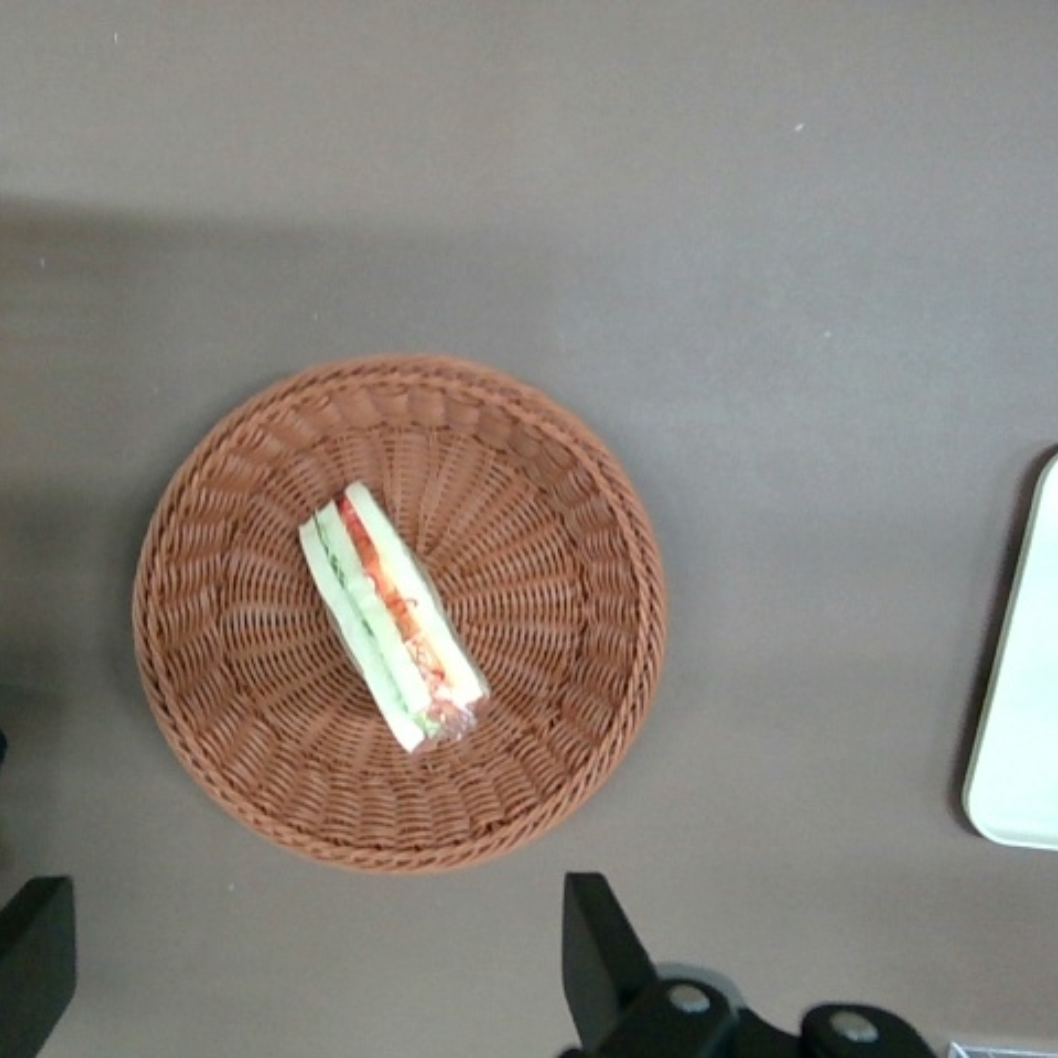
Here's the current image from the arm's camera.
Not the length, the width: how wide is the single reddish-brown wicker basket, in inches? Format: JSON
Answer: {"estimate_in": 11.5}
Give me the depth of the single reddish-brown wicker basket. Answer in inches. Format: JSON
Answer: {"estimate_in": 20.1}
